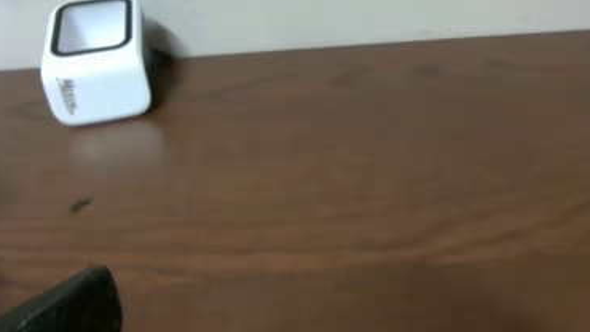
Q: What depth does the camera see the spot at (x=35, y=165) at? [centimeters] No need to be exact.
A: It's 47 centimeters away.
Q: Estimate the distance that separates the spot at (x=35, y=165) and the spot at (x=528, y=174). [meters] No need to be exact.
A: I get 0.40 meters.
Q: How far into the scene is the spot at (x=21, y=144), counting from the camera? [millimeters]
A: Roughly 500 millimeters.
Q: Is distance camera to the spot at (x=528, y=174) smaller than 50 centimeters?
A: Yes.
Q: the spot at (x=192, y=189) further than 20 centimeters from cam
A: Yes.
